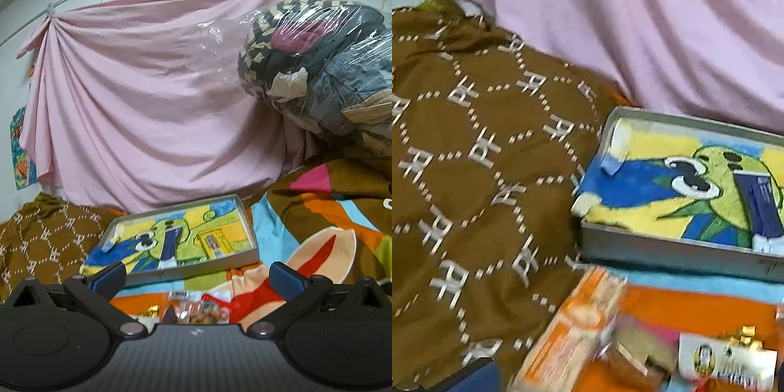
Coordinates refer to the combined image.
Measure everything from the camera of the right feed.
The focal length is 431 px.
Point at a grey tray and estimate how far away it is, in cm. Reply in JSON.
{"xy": [756, 263], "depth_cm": 36.7}
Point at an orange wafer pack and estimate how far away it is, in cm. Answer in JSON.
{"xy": [574, 340], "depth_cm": 28.0}
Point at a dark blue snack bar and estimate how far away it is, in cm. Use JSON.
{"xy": [763, 208], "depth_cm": 44.7}
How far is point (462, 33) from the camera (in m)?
0.41
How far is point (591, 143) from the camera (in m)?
0.43
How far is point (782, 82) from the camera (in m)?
0.57
